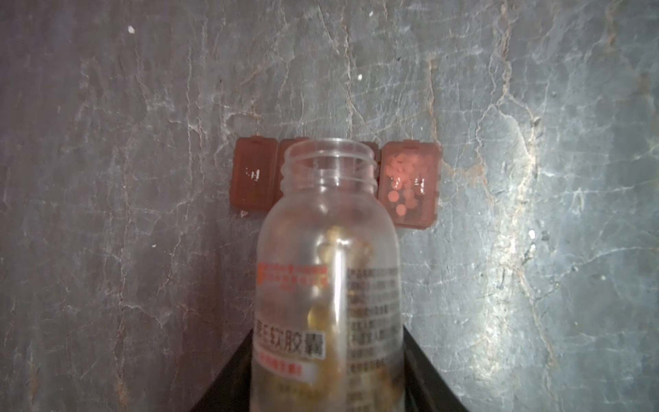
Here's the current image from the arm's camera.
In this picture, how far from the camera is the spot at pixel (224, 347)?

Estimated at 15.9 cm.

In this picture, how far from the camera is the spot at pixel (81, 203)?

Estimated at 19.8 cm.

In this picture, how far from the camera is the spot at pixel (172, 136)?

Estimated at 17.9 cm.

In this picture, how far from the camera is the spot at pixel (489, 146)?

Estimated at 12.7 cm.

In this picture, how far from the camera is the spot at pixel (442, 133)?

Estimated at 13.3 cm.

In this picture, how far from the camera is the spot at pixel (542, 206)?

Estimated at 12.0 cm.

